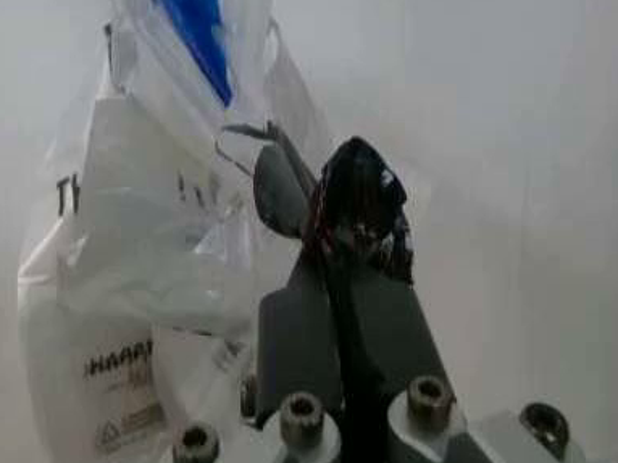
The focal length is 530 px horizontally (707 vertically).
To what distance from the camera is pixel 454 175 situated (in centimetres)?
57.4

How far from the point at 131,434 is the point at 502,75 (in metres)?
0.48

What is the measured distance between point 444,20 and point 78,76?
38.9 centimetres

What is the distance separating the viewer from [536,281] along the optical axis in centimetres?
59.1

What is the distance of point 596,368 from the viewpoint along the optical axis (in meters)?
0.60

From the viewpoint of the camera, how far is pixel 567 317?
596 millimetres

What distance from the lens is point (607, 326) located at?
0.60 metres

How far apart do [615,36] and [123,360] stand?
0.56m

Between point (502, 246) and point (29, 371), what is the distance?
0.50 metres

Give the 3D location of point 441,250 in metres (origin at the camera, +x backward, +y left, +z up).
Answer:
(-0.585, -0.143, -0.017)

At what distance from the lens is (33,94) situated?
55.8cm

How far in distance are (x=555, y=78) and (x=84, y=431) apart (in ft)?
1.84

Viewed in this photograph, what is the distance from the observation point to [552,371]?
0.60 m

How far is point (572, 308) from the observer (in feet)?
1.95

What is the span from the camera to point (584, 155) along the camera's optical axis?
0.57m

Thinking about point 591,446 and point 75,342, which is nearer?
point 75,342

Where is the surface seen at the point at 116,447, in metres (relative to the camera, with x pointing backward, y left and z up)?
(-0.540, 0.208, -0.175)

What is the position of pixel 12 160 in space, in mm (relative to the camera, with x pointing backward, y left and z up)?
(-566, 335, 60)

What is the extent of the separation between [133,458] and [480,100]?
1.529ft
